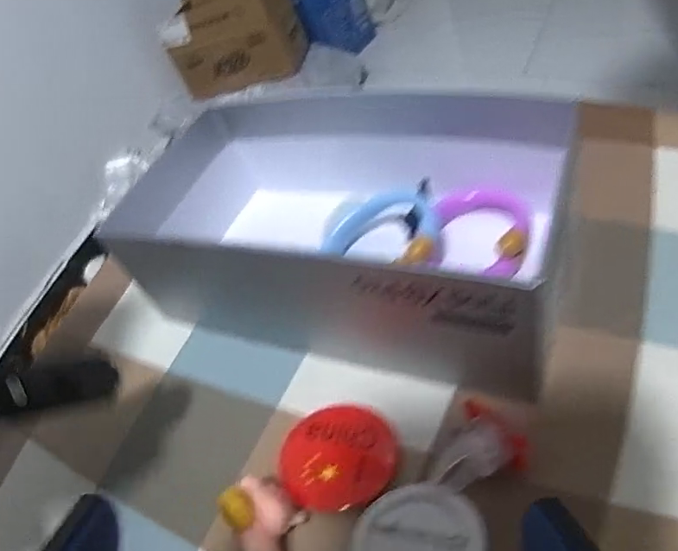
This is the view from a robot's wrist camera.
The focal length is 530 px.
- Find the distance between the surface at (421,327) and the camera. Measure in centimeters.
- 16.2 cm.
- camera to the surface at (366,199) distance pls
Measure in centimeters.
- 24.0 cm.
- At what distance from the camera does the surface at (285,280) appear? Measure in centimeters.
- 17.4 cm.
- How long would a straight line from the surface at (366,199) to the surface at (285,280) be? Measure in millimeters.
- 80 mm.
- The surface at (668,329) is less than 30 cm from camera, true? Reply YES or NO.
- YES.
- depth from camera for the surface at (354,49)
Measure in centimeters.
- 133.1 cm.
